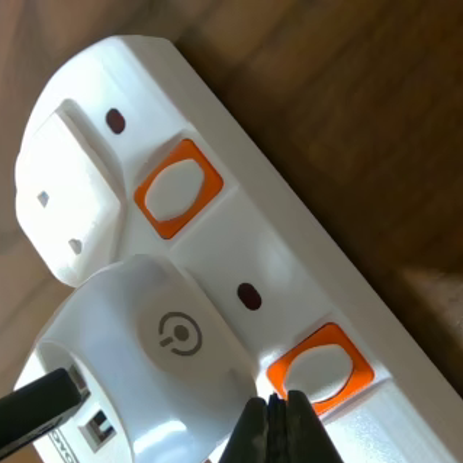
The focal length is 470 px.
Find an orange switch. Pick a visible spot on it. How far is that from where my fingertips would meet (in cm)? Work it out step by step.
Where the fingertips would meet: at (257, 431), depth ≈ 9.5 cm
Orange switch: at (183, 183), depth ≈ 11.0 cm
Forward = object depth - fingertip depth = 11.0 - 9.5 = 1.5 cm
Right of the fingertips ≈ -1.7 cm
Down from the fingertips ≈ -5.2 cm
Distance = √(forward² + right² + down²) = √(1.5² + (-1.7)² + (-5.2)²) = 5.7 cm
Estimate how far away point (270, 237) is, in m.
0.105
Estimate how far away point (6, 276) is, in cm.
23.0
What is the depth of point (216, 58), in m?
0.121
